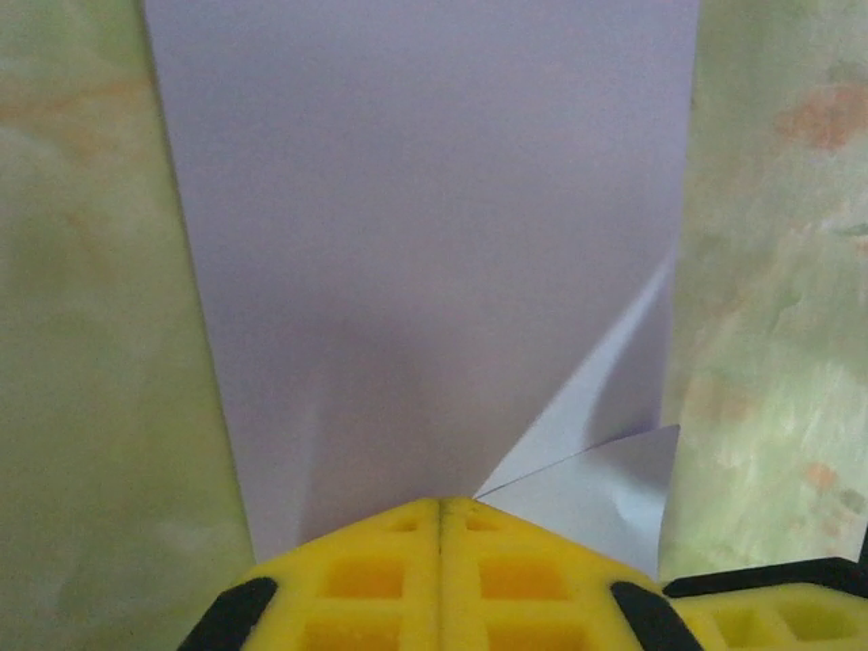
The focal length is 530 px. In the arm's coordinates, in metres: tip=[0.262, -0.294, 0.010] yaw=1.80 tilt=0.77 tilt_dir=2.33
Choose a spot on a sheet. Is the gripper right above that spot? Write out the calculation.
Sheet: at (421, 244)
Going straight down, the gripper lands at: (440, 491)
Error right in the image ≈ -0.006 m
Error up in the image ≈ 0.045 m
Image right, in the arm's axes = (cos(yaw), sin(yaw)) = (cos(1.80), sin(1.80)) = (-0.227, 0.974)
Image up, in the arm's axes = (-sin(yaw), cos(yaw)) = (-0.974, -0.227)
Move = error right · image right + error up · image up = -0.006 · (-0.227, 0.974) + 0.045 · (-0.974, -0.227) = (-0.042, -0.016) m
Goal = tip + move = (0.262, -0.294) + (-0.042, -0.016) = (0.220, -0.310) m
Length of the move = √((-0.042)² + (-0.016)²) = 0.045 m
Lined up (within 0.02 m)? 0.045 ≥ 0.02, so no
